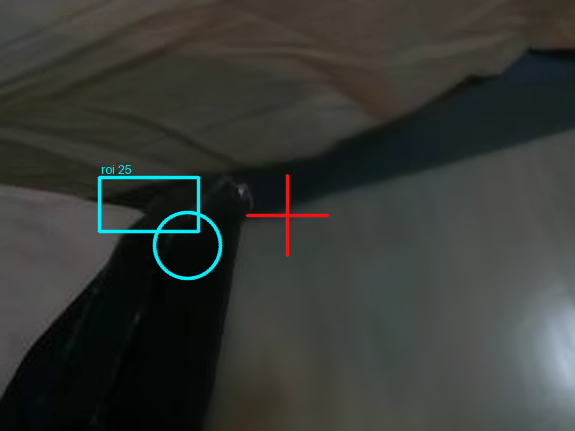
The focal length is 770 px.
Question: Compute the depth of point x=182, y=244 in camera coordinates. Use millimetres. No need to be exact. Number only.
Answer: 90

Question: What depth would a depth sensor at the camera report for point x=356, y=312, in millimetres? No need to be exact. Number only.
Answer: 725

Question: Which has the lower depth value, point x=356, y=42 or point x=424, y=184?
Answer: point x=356, y=42

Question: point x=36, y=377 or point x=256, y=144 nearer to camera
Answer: point x=36, y=377

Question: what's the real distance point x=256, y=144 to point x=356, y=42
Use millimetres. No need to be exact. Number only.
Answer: 119

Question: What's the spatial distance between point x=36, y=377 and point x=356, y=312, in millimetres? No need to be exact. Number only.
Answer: 658

